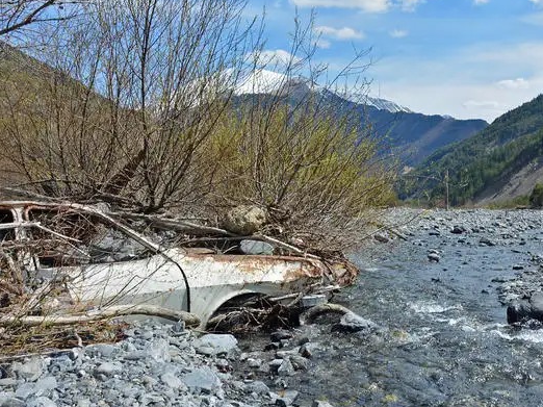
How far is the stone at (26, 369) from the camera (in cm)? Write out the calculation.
Endpoints: (12, 372), (45, 362)
Physical size ~ 23.2 cm
Size in the image = sqrt((45 - 12)**2 + (372 - 362)**2) = 34 px
Focal length ~ 540 px
Depth = focal length * physical size / size in the image = 540 * 23.2 / 34 = 368.5 cm
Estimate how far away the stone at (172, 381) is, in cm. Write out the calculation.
Endpoints: (166, 372), (183, 389)
Physical size ~ 17.8 cm
Size in the image = sqrt((183 - 166)**2 + (389 - 372)**2) = 24 px
Depth = focal length * physical size / size in the image = 540 * 17.8 / 24 = 400.5 cm
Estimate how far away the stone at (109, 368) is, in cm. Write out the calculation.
Endpoints: (94, 369), (122, 368)
Physical size ~ 19.7 cm
Size in the image = sqrt((122 - 94)**2 + (369 - 368)**2) = 28 px
Depth = focal length * physical size / size in the image = 540 * 19.7 / 28 = 379.9 cm
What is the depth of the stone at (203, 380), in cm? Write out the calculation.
Endpoints: (182, 375), (221, 384)
Physical size ~ 30.5 cm
Size in the image = sqrt((221 - 182)**2 + (384 - 375)**2) = 40 px
Depth = focal length * physical size / size in the image = 540 * 30.5 / 40 = 411.8 cm
